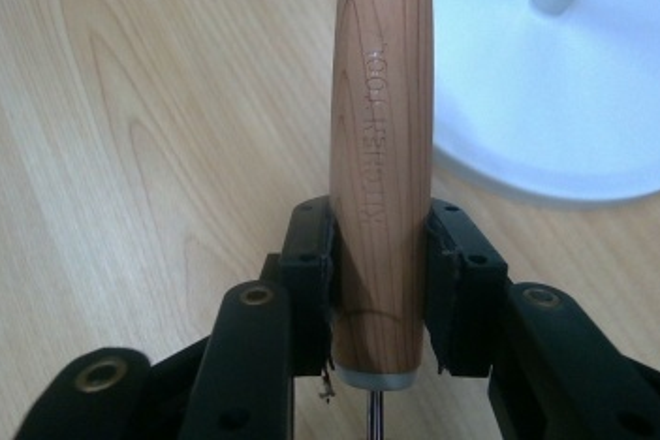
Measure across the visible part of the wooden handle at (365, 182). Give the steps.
Physical size ≈ 2.3 cm
Edge pixels: (331, 182), (429, 182)
Size in the image = 429 - 331 = 98 px
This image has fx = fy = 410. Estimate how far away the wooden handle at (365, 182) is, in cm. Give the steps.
Depth = focal length × physical size / size in the image = 410 × 2.3 / 98 = 9.6 cm
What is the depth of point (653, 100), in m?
0.191
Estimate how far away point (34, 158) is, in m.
0.169
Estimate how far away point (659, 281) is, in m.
0.177
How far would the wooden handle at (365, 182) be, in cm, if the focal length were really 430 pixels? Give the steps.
Depth = focal length × physical size / size in the image = 430 × 2.3 / 98 = 10.1 cm
